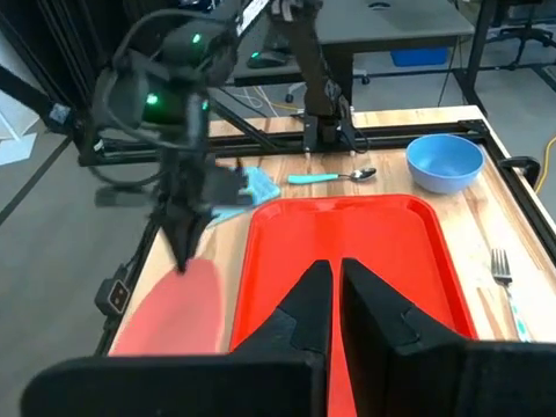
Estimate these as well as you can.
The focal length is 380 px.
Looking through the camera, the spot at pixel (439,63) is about 3.1 m away.
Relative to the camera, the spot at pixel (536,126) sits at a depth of 2.4 m.
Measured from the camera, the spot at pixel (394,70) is 3.3 m away.
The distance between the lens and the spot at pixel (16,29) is 2.5 m.
